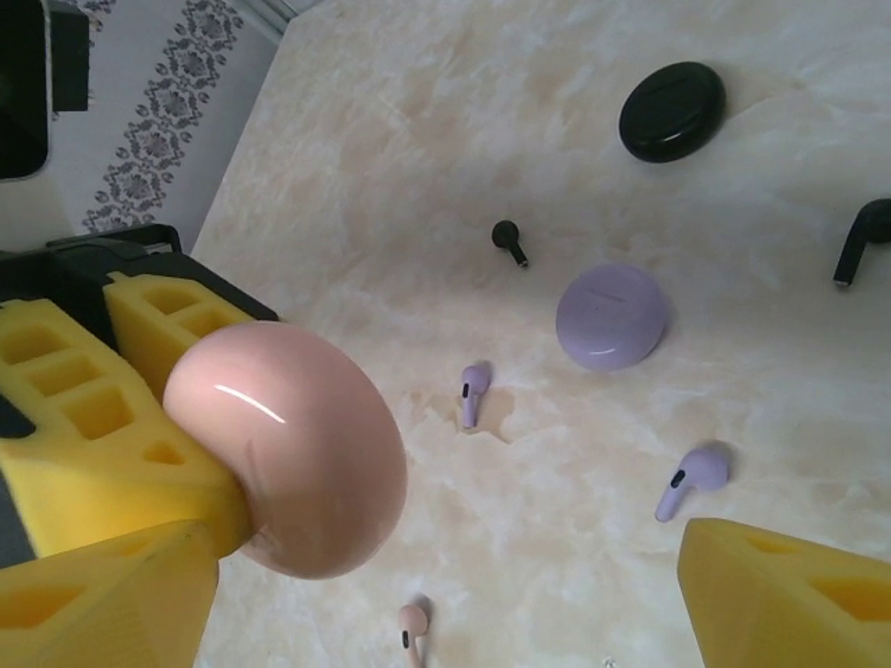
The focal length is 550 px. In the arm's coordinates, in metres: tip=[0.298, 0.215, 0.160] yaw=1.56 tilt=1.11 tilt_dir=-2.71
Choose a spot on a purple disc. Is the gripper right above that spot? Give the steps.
Purple disc: pixel (614, 309)
Spot straight below the gripper: (720, 588)
Gap right in the picture ≈ -0.011 m
Gap up in the picture ≈ 0.109 m
Picture right, in the arm's axes = (cos(yaw), sin(yaw)) = (cos(1.56), sin(1.56)) = (0.011, 1.000)
Picture up, in the arm's axes = (-sin(yaw), cos(yaw)) = (-1.000, 0.011)
Move = gap right * picture right + gap up * picture up = -0.011 * (0.011, 1.000) + 0.109 * (-1.000, 0.011) = (-0.109, -0.010) m
New position = tip + move = (0.298, 0.215) + (-0.109, -0.010) = (0.189, 0.205) m
Distance to move = sqrt((-0.109)^2 + (-0.010)^2) = 0.109 m
Lined up (within 0.02 m)? 0.109 >= 0.02, so no
